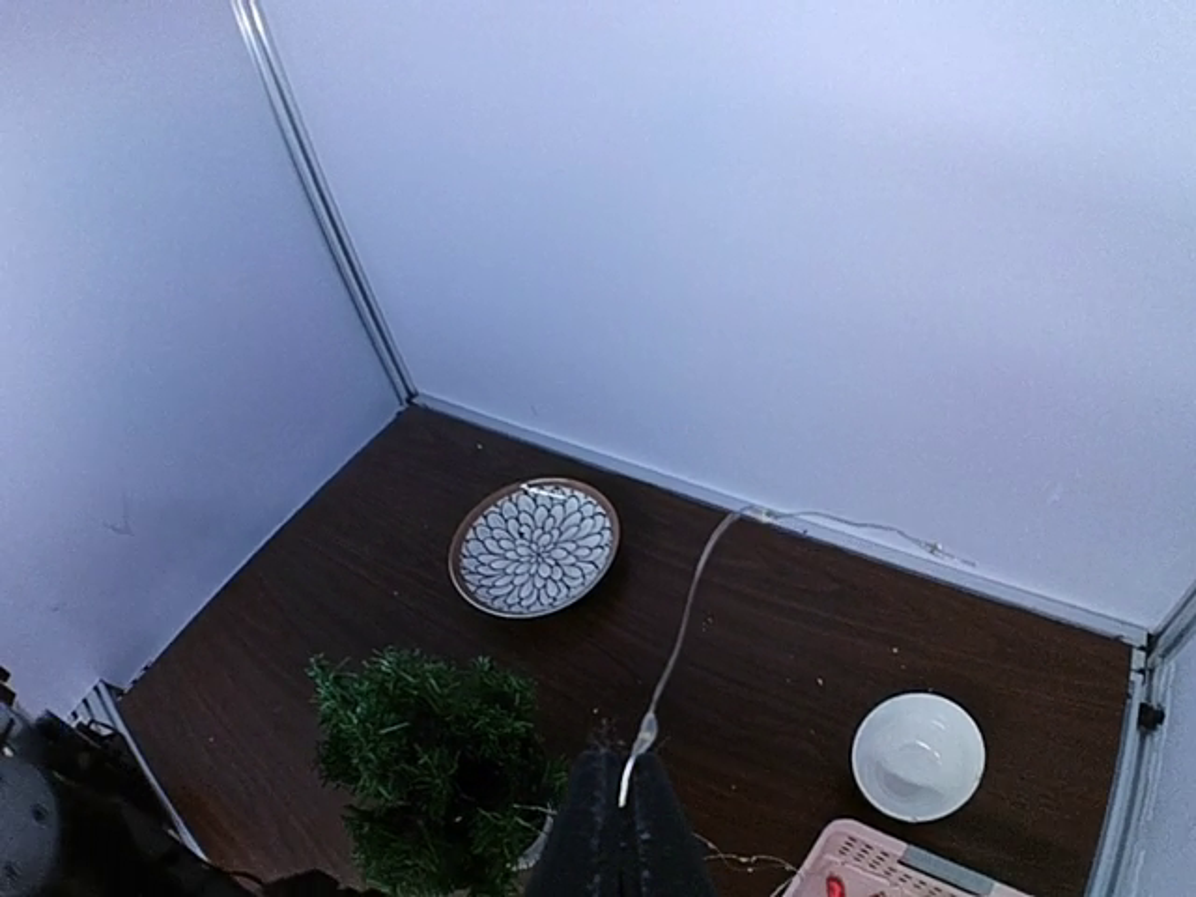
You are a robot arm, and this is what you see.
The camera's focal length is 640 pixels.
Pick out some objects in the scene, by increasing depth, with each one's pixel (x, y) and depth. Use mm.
green artificial plant: [449, 776], 340 mm
white bowl: [918, 757], 473 mm
patterned plate: [531, 548], 758 mm

